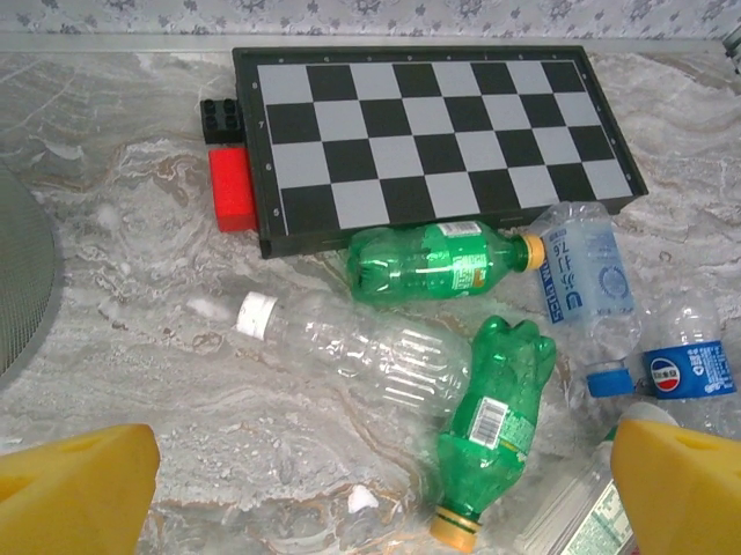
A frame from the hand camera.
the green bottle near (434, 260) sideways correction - right by 1.5 in
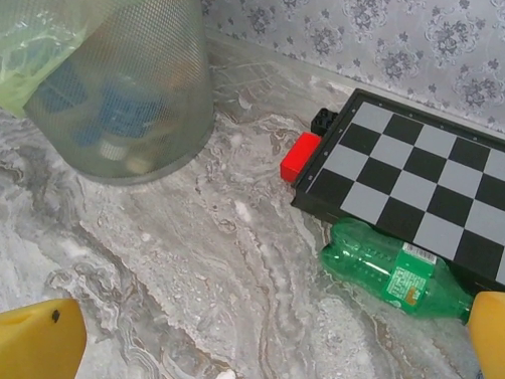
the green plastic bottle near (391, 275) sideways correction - right by 4.2 in
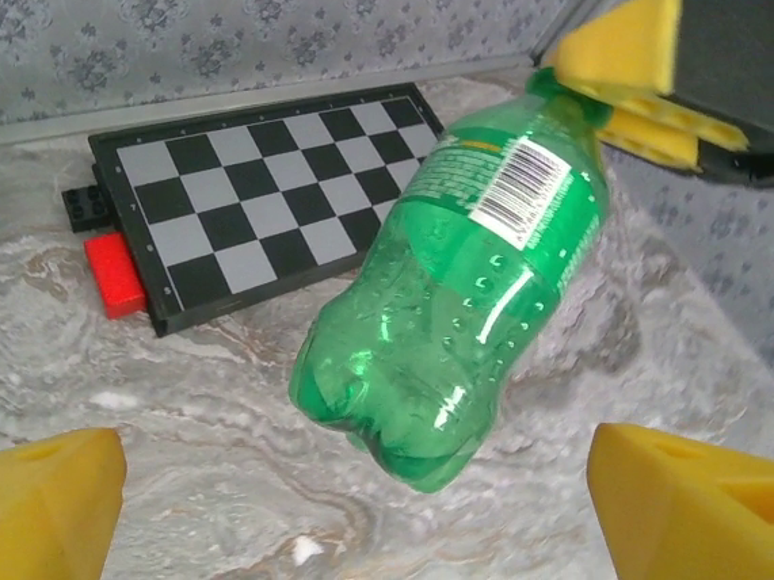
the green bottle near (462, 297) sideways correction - right by 1.2 in
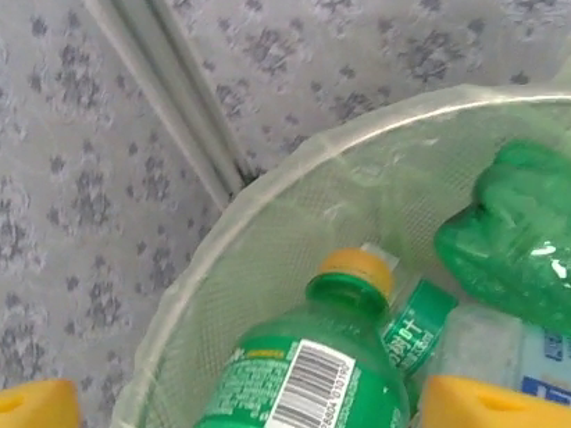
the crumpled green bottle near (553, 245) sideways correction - right by 4.1 in
